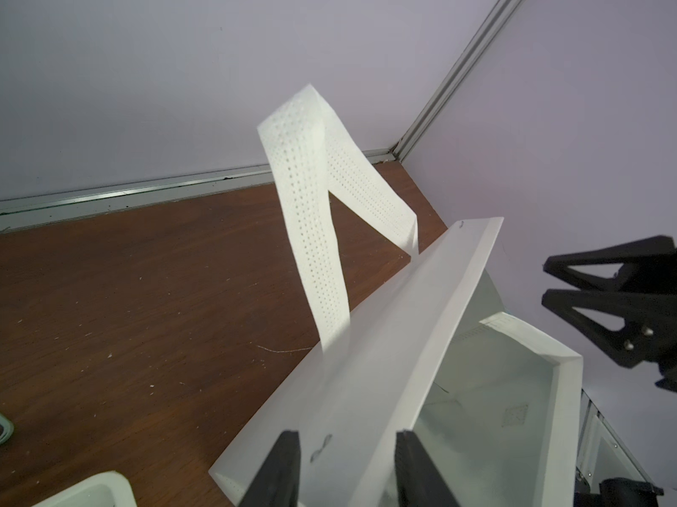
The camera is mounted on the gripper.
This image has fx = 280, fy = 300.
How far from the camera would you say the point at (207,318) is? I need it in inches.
14.7 inches
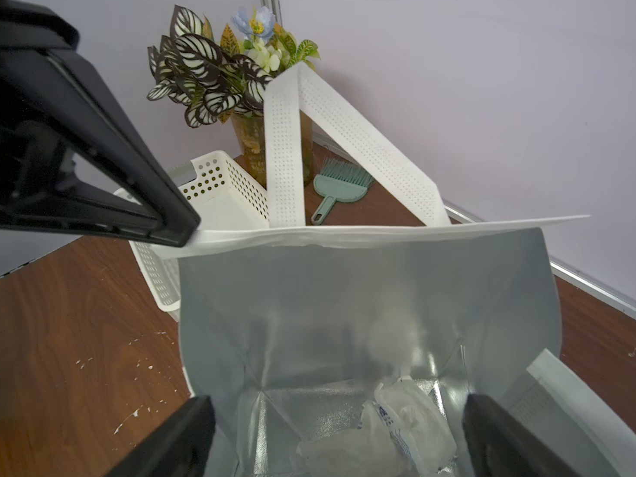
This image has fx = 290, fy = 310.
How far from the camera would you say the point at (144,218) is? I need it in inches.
5.8 inches
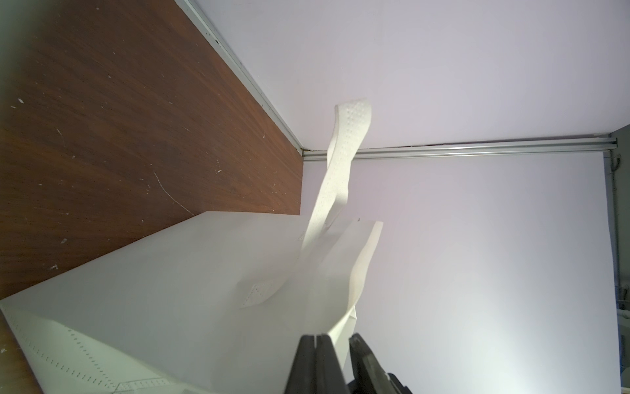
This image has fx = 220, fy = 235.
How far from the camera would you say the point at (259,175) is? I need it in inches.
21.9 inches
